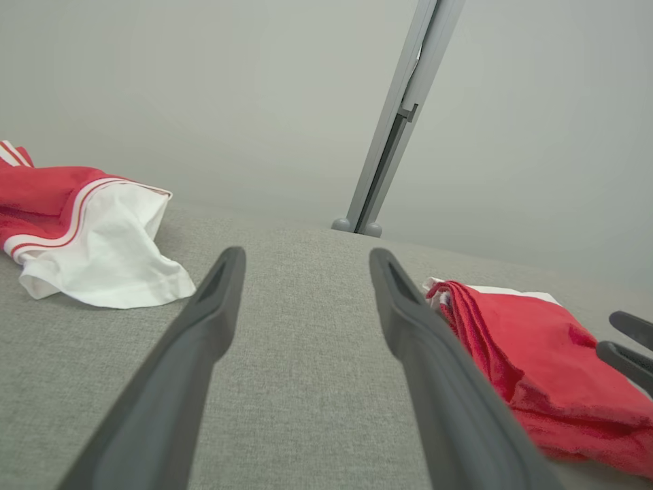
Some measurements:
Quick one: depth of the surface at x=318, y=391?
Approx. 8.5 inches.

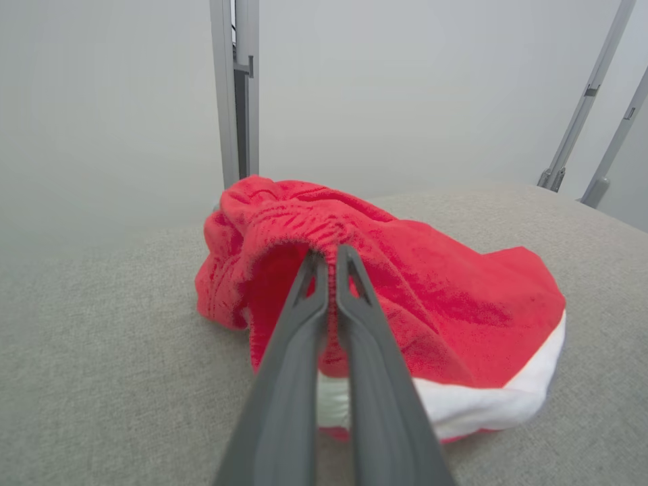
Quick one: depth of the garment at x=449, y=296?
Approx. 7.6 inches.

